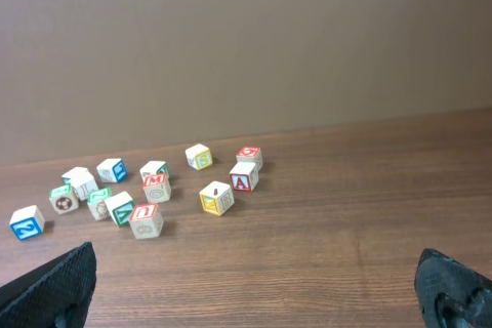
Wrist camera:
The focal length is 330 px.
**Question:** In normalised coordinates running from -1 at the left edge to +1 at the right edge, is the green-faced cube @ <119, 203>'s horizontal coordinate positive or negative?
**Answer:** negative

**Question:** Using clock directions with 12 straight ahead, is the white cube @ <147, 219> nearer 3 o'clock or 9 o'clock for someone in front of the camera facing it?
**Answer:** 3 o'clock

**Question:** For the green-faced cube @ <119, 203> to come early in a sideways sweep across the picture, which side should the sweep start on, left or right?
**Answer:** left

